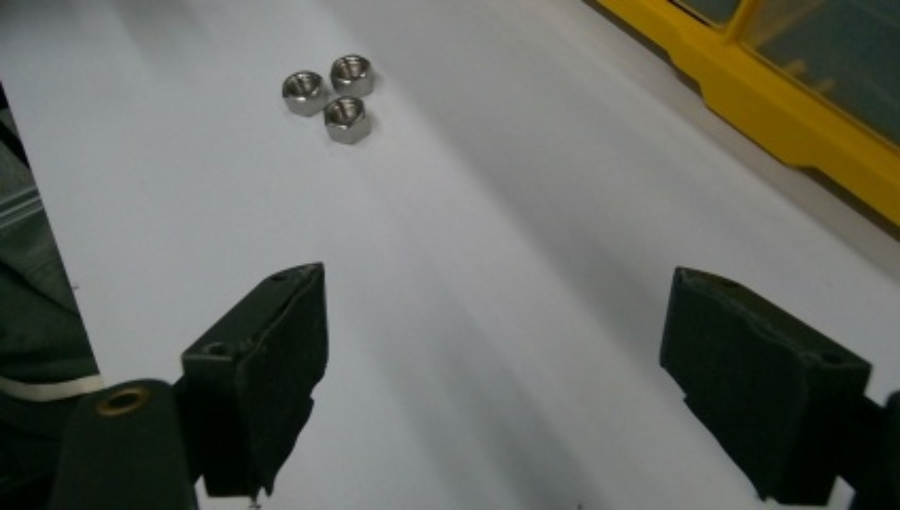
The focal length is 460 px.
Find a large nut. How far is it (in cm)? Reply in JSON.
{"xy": [304, 92], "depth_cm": 24.9}
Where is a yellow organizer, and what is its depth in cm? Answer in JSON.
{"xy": [792, 60], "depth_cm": 19.6}
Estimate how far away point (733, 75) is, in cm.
20.8
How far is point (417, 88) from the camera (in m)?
0.25
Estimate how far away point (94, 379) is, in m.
0.31
